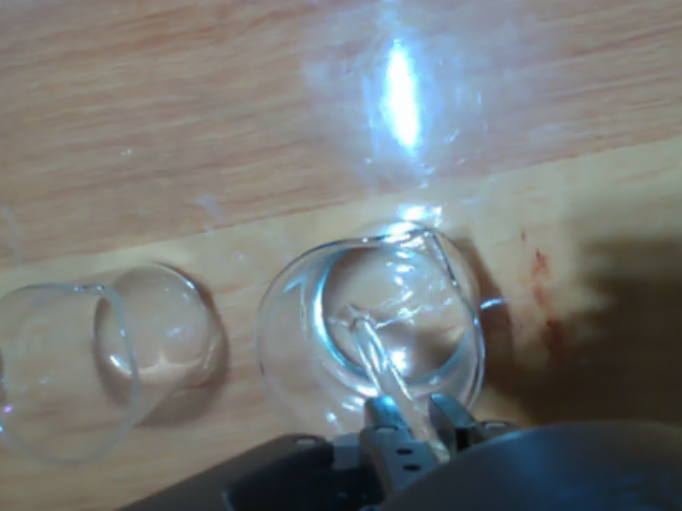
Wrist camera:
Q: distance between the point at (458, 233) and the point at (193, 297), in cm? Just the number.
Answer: 14.5
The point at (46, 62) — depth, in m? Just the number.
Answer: 0.410
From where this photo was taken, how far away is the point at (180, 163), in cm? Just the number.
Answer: 40.3
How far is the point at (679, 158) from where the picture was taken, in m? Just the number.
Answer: 0.357
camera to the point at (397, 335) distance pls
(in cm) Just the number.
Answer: 36.4
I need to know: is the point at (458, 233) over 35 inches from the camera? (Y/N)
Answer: N
